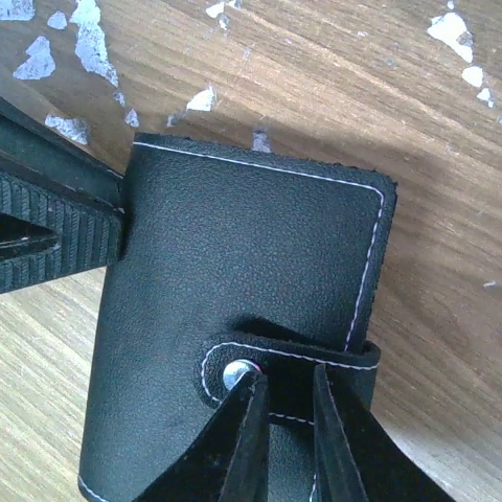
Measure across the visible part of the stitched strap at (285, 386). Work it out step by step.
Physical size: about 1.9 cm
Edge pixels: (283, 420), (289, 342)
Size in pixels = sqrt((289 - 283)^2 + (420 - 342)^2) = 78 px
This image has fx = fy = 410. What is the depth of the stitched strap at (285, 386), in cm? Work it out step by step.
Depth = focal length * physical size / size in pixels = 410 * 1.9 / 78 = 10.0 cm
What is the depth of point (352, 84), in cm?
10.9
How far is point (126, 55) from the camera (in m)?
0.128
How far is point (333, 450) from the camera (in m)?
0.066
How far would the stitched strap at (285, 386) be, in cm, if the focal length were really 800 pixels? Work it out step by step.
Depth = focal length * physical size / size in pixels = 800 * 1.9 / 78 = 19.5 cm
